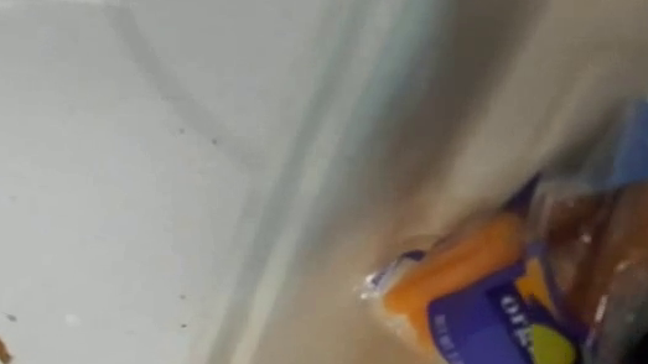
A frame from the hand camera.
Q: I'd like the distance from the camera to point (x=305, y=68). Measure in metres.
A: Roughly 0.199 m from the viewpoint.
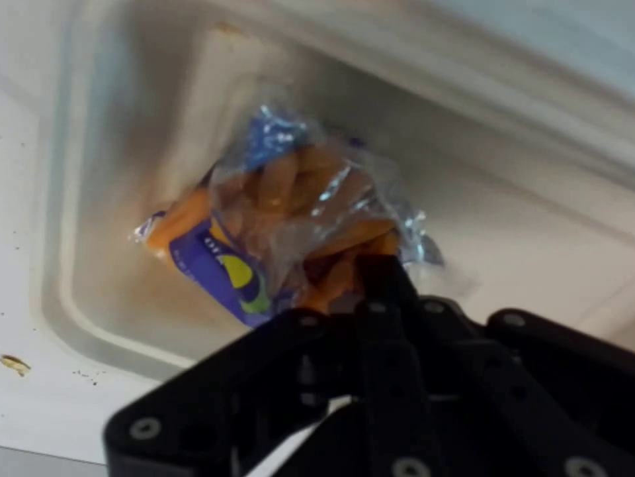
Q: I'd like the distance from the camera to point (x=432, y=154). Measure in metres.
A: Roughly 0.163 m from the viewpoint.
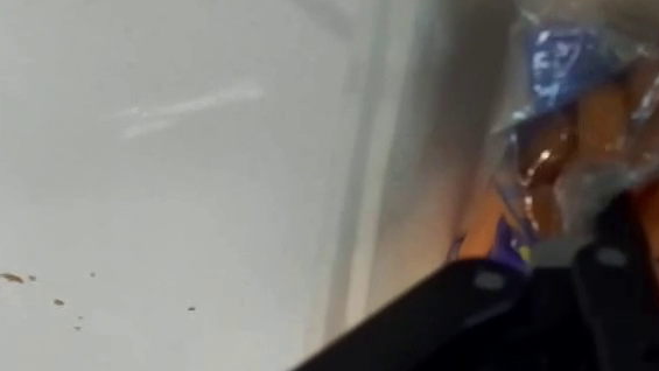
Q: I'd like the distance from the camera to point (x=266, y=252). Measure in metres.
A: Roughly 0.255 m from the viewpoint.
